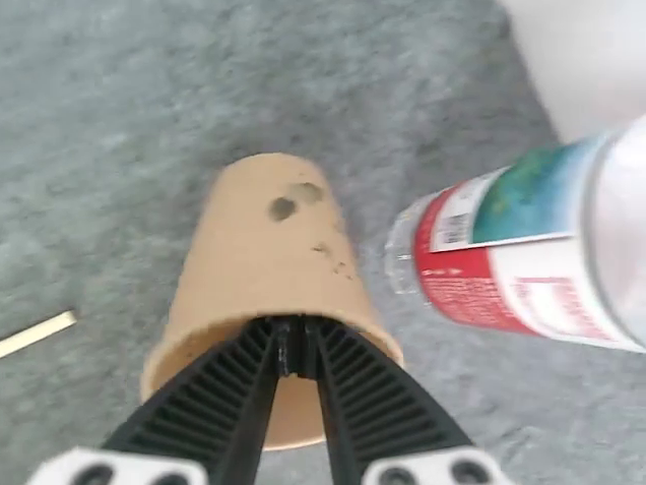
**Question:** Need depth of the bottle at 505,254 from the camera. A rough figure will do. Write numbers in words.
**Answer:** Thirteen centimetres.

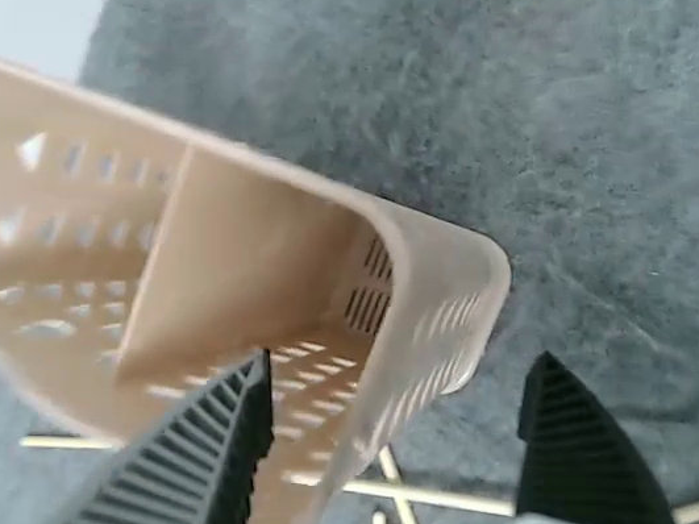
**Question:** Need depth of the spot at 69,48 from the camera. A rough figure will do. Write numbers in words.
**Answer:** Thirty-five centimetres.

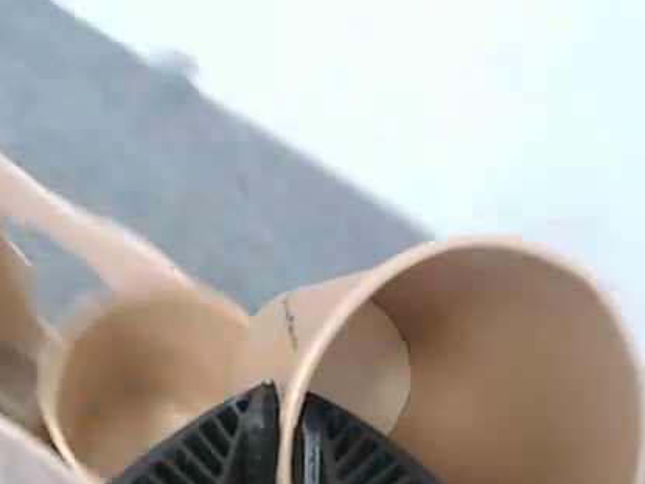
**Question:** Need depth of the spot at 271,8 from the camera. A rough figure will do. Write numbers in words.
**Answer:** Forty-four centimetres.

